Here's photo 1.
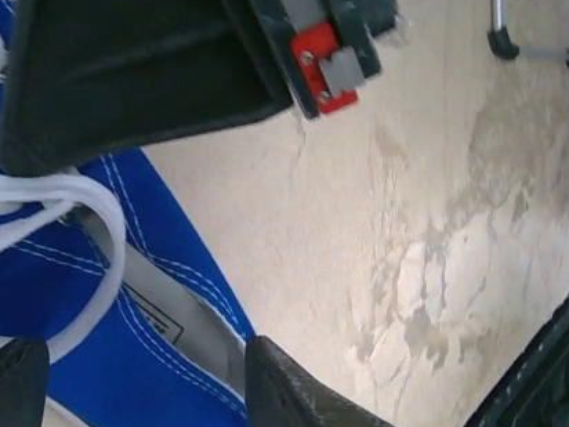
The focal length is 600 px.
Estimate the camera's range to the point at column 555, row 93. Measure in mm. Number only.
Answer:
459
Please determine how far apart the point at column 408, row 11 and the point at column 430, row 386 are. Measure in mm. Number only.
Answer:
214
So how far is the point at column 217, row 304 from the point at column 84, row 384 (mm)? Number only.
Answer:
50
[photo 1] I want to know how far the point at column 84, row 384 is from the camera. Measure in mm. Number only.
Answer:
179
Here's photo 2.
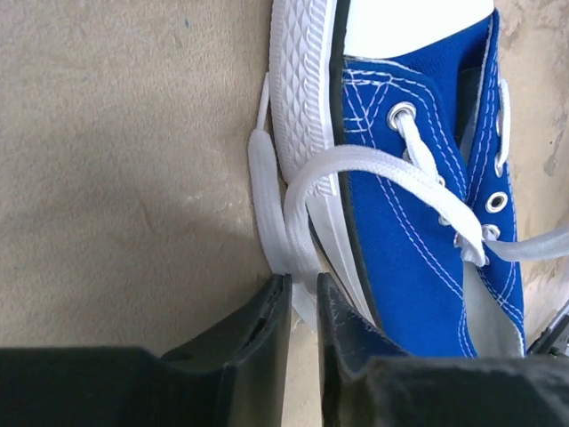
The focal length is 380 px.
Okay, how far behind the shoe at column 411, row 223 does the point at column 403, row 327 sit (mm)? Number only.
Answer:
22
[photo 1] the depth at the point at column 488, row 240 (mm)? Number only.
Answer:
408
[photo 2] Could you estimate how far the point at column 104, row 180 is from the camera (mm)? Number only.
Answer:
106
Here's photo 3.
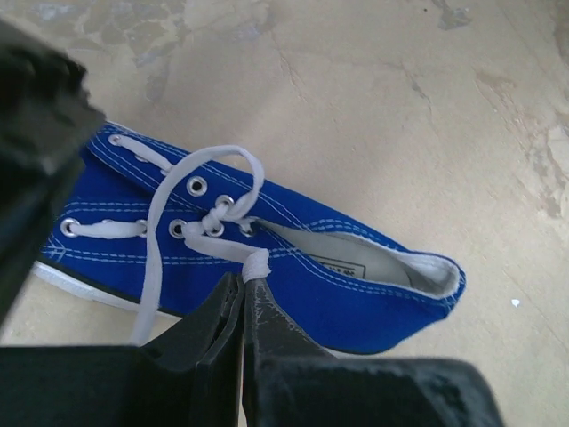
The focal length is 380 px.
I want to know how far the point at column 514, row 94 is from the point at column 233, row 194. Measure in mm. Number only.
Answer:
257
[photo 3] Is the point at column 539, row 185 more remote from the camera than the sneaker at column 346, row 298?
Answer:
Yes.
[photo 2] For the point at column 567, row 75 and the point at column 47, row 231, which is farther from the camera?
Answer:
point at column 567, row 75
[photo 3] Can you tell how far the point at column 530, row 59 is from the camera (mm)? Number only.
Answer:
324
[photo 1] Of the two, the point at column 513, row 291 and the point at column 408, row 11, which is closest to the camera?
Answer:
point at column 408, row 11
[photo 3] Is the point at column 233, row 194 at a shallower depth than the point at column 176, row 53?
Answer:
Yes.
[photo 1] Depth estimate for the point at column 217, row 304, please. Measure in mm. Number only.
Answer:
182
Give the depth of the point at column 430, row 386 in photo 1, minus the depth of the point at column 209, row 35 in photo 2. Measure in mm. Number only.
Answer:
258
